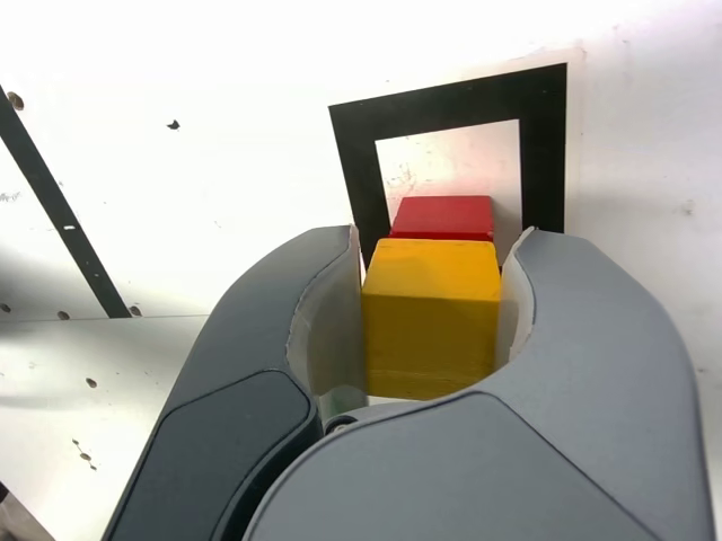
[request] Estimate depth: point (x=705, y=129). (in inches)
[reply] 6.6in
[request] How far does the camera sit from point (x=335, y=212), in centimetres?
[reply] 22.2cm
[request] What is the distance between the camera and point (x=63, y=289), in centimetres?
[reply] 29.6cm
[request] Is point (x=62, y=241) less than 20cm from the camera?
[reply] no
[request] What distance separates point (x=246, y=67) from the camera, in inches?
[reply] 7.6in
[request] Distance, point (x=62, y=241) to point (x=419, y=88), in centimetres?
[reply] 23.6cm
